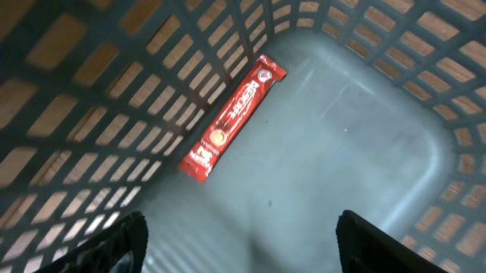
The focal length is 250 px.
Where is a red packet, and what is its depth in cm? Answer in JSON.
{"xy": [198, 163], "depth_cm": 27.3}
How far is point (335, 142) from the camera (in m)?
0.264
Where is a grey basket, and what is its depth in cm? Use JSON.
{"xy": [120, 68], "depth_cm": 14.1}
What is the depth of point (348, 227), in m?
0.086
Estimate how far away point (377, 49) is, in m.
0.230
